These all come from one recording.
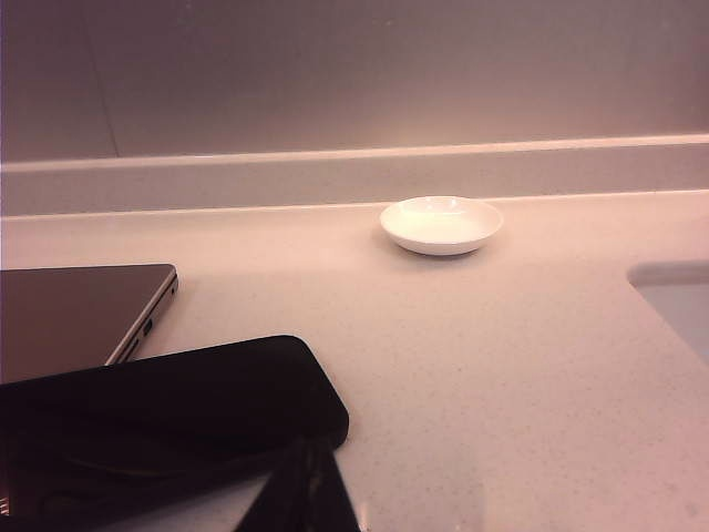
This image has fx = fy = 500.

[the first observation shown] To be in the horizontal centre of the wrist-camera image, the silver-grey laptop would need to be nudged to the right.
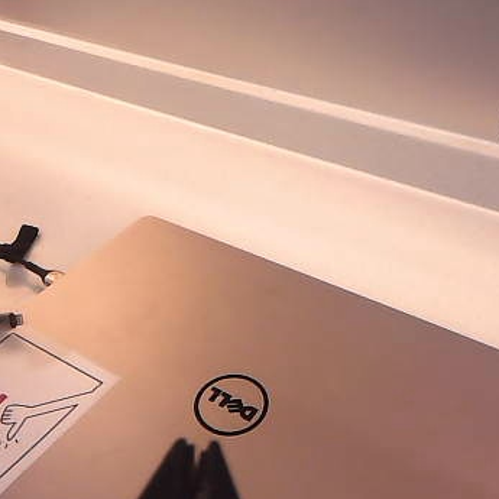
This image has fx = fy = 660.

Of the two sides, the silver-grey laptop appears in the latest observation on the right.
